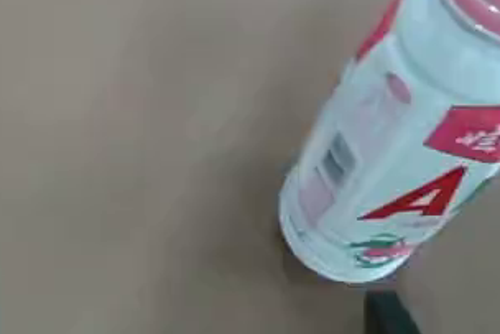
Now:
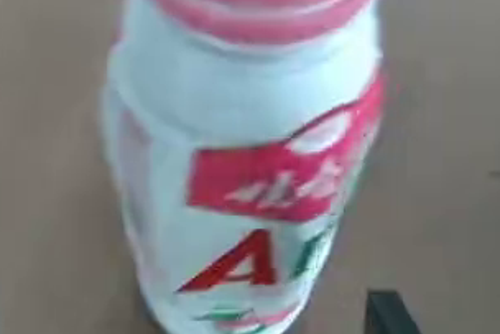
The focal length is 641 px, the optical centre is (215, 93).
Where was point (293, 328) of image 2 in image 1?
[399, 270]
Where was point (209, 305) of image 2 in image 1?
[374, 232]
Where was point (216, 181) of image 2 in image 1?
[455, 129]
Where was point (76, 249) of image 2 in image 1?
[224, 198]
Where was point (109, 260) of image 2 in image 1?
[251, 209]
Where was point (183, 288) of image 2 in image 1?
[365, 216]
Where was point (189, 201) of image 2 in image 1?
[426, 142]
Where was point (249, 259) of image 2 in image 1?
[434, 192]
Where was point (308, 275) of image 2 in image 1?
[454, 214]
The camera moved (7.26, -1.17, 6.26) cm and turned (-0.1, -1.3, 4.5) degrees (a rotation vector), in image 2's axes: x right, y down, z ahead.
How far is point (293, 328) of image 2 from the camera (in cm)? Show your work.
Match in image 1: (399, 270)
Lens distortion: small
Without the rotation = (399, 270) rotated by (0.1, 1.3, -4.5) degrees = (428, 254)
Shift in x = 428 - 293 = 135 px
Pixels from centre = 428 - 215 = 213 px
Depth = (focal length * move right - pixels from centre * move ahead) / shift = (641 * 7.26 - 213 * 6.26) / 135 = (4653.66 - 1333.38) / 135 = 3320.28 / 135 = 24.6 cm
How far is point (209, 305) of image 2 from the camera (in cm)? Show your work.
Match in image 1: (374, 232)
Lens distortion: small
Without the rotation = (374, 232) rotated by (0.1, 1.3, -4.5) degrees = (400, 218)
Shift in x = 400 - 209 = 191 px
Pixels from centre = 400 - 215 = 185 px
Depth = (focal length * move right - pixels from centre * move ahead) / shift = (641 * 7.26 - 185 * 6.26) / 191 = (4653.66 - 1158.1) / 191 = 3495.56 / 191 = 18.3 cm
